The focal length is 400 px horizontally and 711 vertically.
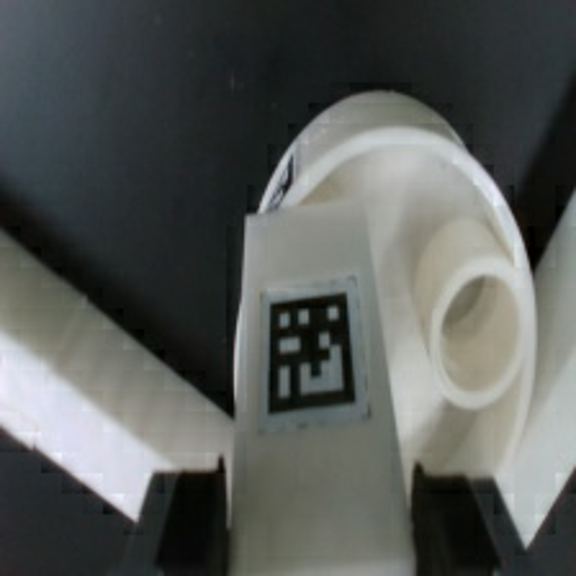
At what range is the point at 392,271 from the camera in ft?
0.490

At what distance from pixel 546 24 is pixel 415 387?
8.5cm

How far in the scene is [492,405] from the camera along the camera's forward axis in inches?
6.04

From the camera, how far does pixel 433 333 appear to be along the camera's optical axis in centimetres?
13.2

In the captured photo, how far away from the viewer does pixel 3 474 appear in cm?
18.4

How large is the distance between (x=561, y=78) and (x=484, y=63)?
0.028m

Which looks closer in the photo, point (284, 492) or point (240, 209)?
point (284, 492)

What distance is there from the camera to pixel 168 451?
14.8 centimetres

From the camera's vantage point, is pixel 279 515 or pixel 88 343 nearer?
pixel 279 515

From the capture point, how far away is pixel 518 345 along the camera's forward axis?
134 millimetres

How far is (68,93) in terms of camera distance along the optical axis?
0.478 feet

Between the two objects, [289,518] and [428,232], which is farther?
[428,232]

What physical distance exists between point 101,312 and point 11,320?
0.108ft

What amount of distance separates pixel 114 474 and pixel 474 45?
15.3cm

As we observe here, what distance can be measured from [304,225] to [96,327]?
0.302 ft

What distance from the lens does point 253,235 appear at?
0.099 m

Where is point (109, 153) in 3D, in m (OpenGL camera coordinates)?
(-0.068, 0.027, -0.151)

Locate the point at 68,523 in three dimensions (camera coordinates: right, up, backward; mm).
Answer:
(-105, -63, -191)

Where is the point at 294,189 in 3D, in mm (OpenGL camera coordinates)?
(1, 16, -119)

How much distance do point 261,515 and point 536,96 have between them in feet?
0.435

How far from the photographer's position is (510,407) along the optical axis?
144 mm
